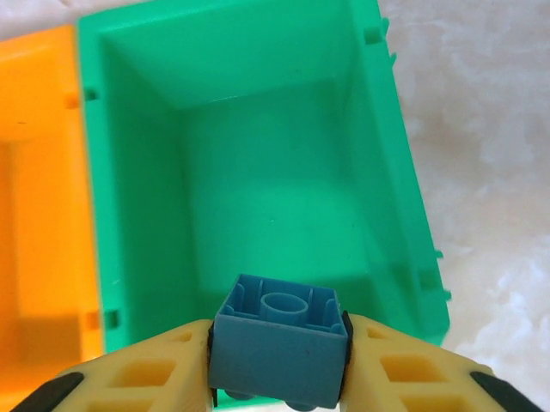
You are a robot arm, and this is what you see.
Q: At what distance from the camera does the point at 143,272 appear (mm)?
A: Roughly 144 mm
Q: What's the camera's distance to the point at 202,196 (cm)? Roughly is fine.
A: Roughly 20 cm
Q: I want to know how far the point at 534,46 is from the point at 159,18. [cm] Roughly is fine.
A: Roughly 20 cm
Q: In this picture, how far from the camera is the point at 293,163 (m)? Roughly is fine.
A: Roughly 0.20 m
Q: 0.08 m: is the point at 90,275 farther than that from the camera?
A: Yes
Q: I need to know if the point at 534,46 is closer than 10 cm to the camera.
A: No
